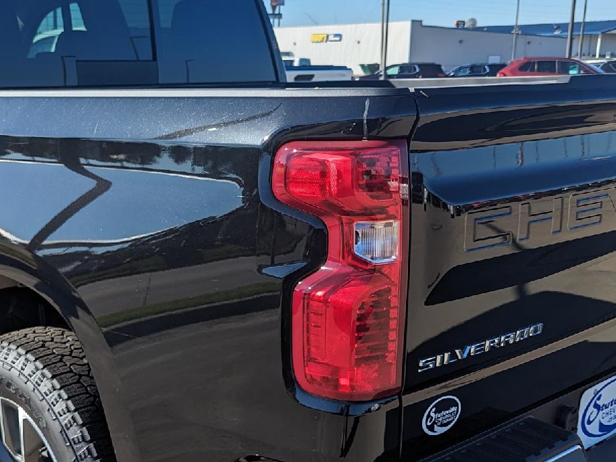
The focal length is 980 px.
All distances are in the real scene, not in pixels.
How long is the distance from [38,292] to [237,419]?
0.70 m

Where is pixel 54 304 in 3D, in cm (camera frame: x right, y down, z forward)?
(-62, 18, 236)

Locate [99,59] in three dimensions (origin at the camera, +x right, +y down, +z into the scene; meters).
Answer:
(-0.80, -0.65, 3.75)

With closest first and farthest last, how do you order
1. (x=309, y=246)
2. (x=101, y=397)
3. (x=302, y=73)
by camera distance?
(x=309, y=246)
(x=101, y=397)
(x=302, y=73)

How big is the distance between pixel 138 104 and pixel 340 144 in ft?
1.91

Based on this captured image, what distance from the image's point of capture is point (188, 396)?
6.84 ft

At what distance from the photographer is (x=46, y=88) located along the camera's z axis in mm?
3176

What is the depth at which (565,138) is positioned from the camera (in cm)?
223

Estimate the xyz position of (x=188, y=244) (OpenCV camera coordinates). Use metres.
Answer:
(-0.25, 0.03, 2.04)

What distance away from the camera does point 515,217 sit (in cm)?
209

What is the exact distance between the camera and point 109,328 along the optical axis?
7.22ft

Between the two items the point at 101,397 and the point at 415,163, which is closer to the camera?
the point at 415,163

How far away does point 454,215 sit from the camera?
76.7 inches

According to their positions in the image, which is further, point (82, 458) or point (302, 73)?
point (302, 73)

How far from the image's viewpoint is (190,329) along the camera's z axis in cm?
206

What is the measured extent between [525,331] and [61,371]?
3.69 ft

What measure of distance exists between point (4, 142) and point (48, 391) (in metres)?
0.65

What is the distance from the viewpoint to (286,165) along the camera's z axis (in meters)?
1.90

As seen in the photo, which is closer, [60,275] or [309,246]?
[309,246]

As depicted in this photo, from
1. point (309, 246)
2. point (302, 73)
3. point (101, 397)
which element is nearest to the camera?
point (309, 246)

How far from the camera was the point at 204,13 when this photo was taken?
13.7ft

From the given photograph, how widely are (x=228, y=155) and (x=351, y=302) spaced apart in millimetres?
393

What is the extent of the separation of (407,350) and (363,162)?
1.25 ft
